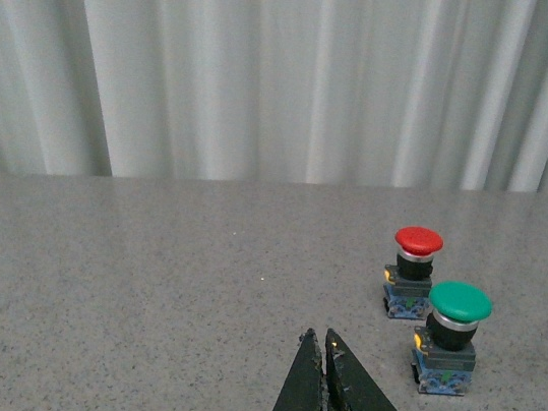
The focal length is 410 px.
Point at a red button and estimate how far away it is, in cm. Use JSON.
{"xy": [420, 241], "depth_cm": 32.9}
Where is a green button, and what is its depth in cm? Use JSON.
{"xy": [458, 300], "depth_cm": 25.2}
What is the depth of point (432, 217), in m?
0.57
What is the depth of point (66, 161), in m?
0.67
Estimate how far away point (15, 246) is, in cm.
46.0
